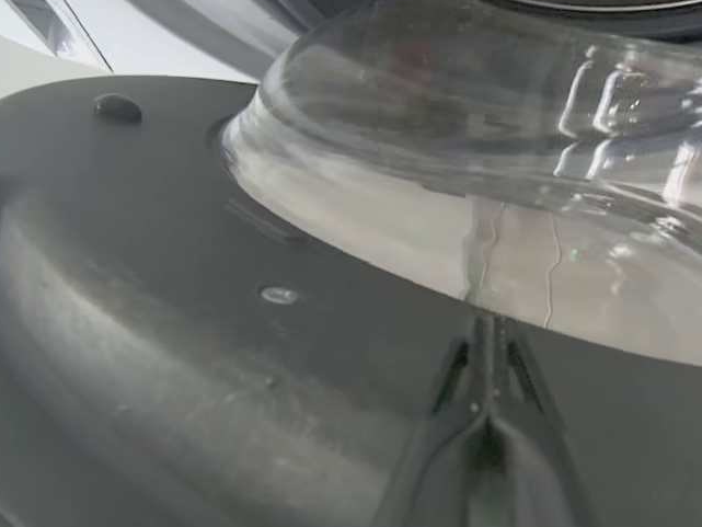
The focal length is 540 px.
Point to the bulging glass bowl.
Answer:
[548, 187]

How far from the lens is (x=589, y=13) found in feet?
1.394

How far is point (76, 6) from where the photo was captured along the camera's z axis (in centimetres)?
36.2

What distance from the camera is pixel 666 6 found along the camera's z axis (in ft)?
1.247

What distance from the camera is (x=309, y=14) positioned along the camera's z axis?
0.357m

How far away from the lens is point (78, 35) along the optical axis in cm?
40.6

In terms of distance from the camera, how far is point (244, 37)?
418 mm

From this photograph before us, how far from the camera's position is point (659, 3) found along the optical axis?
384mm

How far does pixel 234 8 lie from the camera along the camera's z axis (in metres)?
0.372
